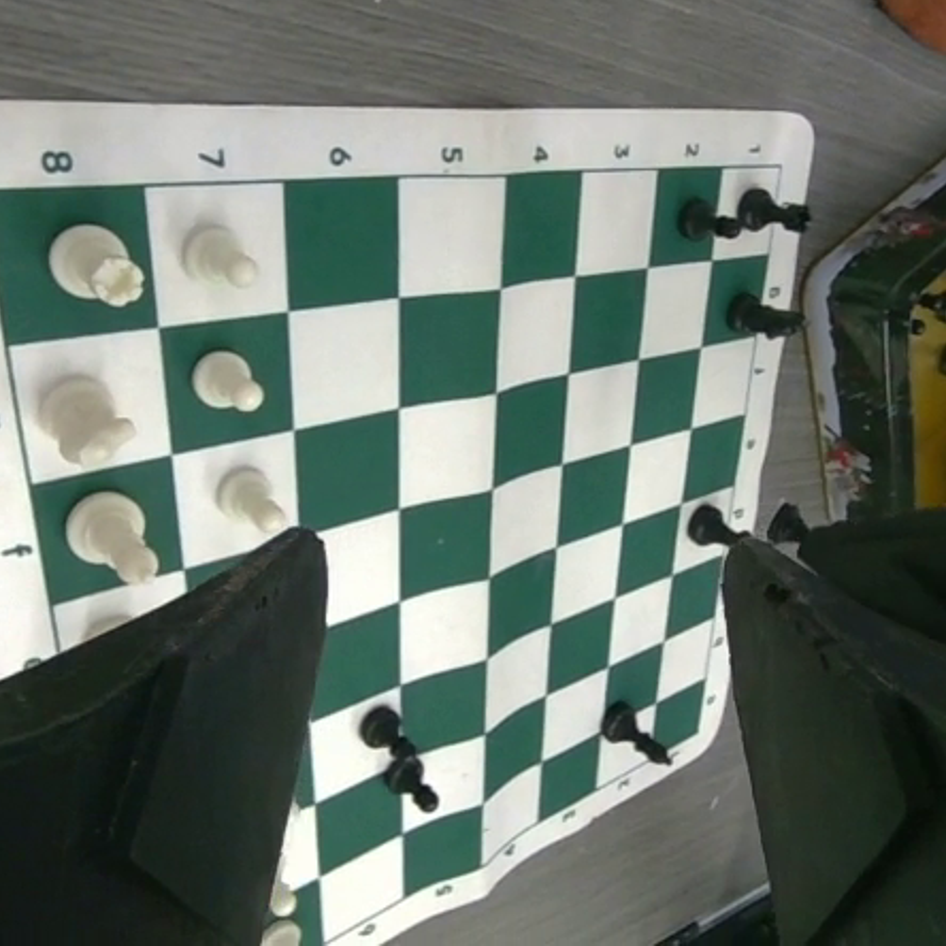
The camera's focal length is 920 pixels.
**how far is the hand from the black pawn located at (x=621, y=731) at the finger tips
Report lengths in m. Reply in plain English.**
The black pawn located at (x=621, y=731) is located 0.317 m from the end effector's fingertips.

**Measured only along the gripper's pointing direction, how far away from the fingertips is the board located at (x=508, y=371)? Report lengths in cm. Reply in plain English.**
Moving straight along its axis, the tool tip reaches the level of the board located at (x=508, y=371) after 14.6 cm.

